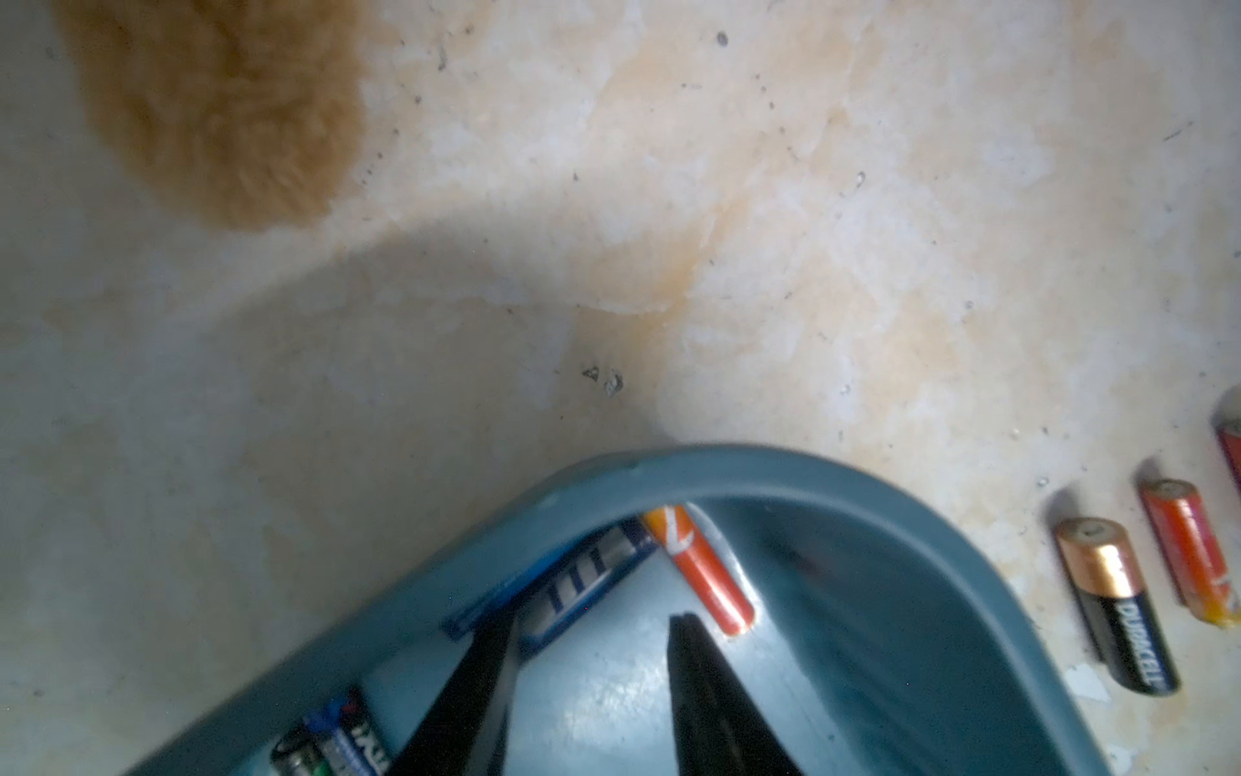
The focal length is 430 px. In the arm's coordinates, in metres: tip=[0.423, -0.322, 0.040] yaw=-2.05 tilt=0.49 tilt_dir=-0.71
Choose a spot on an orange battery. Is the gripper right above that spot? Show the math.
Orange battery: at (701, 573)
Spot straight below the gripper: (600, 607)
Error right in the picture ≈ 0.026 m
Error up in the picture ≈ 0.007 m
Picture right, in the arm's axes = (cos(yaw), sin(yaw)) = (cos(-2.05), sin(-2.05)) = (-0.461, -0.887)
Picture up, in the arm's axes = (-sin(yaw), cos(yaw)) = (0.887, -0.461)
Move = error right · picture right + error up · picture up = 0.026 · (-0.461, -0.887) + 0.007 · (0.887, -0.461) = (-0.006, -0.026) m
Goal = tip + move = (0.423, -0.322) + (-0.006, -0.026) = (0.417, -0.348) m
Length of the move = √((-0.006)² + (-0.026)²) = 0.027 m
Lined up (within 0.02 m)? 0.027 ≥ 0.02, so no
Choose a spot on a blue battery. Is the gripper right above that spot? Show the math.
Blue battery: at (592, 579)
Spot straight below the gripper: (600, 607)
Error right in the picture ≈ -0.002 m
Error up in the picture ≈ 0.008 m
Picture right, in the arm's axes = (cos(yaw), sin(yaw)) = (cos(-2.05), sin(-2.05)) = (-0.461, -0.887)
Picture up, in the arm's axes = (-sin(yaw), cos(yaw)) = (0.887, -0.461)
Move = error right · picture right + error up · picture up = -0.002 · (-0.461, -0.887) + 0.008 · (0.887, -0.461) = (0.008, -0.002) m
Goal = tip + move = (0.423, -0.322) + (0.008, -0.002) = (0.431, -0.324) m
Length of the move = √(0.008² + (-0.002)²) = 0.008 m
Lined up (within 0.02 m)? 0.008 < 0.02, so yes
